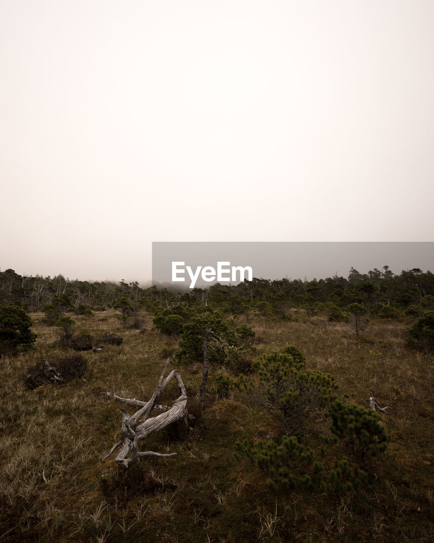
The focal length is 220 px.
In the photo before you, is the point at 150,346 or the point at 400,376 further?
the point at 150,346

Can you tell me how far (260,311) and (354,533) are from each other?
27028 millimetres

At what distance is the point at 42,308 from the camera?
120 feet

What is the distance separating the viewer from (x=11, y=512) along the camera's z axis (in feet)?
10.4

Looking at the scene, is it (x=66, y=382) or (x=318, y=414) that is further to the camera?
(x=66, y=382)

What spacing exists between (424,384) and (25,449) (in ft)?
37.4

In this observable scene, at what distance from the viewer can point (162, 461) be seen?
4.38m

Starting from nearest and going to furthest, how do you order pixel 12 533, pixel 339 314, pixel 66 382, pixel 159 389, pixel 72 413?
1. pixel 12 533
2. pixel 159 389
3. pixel 72 413
4. pixel 66 382
5. pixel 339 314

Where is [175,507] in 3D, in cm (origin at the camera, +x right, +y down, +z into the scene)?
(-62, 357, 330)

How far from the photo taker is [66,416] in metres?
5.95

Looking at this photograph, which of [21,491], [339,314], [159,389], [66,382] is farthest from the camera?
[339,314]

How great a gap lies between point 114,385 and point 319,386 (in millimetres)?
6919

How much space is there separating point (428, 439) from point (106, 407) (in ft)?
26.7

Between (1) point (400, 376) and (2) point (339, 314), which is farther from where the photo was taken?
(2) point (339, 314)

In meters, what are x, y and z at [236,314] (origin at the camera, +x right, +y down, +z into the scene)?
(2.11, 4.74, 23.86)

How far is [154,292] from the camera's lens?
163ft

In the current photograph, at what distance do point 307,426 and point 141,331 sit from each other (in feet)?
50.3

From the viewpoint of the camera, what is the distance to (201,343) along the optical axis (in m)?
8.34

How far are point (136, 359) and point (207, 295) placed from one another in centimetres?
4200

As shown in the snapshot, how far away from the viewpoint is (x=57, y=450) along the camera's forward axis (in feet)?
14.9

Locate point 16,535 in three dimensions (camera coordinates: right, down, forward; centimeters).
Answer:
(-261, 343, 284)

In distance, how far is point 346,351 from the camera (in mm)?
11898

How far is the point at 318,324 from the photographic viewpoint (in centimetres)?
2056
